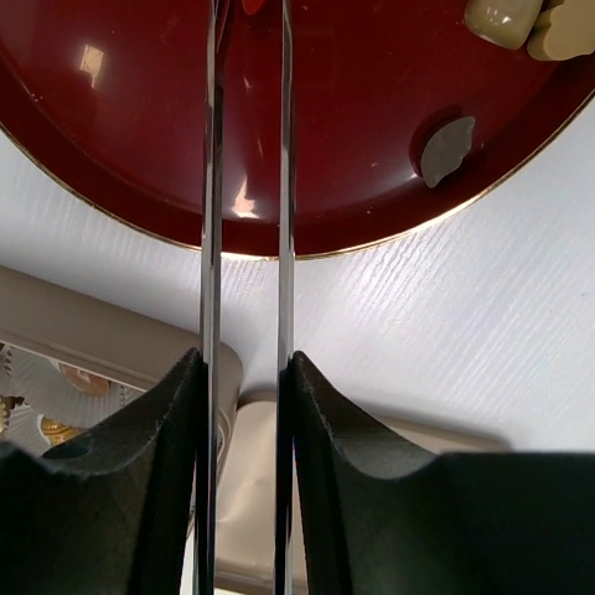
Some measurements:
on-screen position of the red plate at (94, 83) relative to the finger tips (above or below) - above
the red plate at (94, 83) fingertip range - 15.6 cm
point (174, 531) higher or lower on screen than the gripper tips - lower
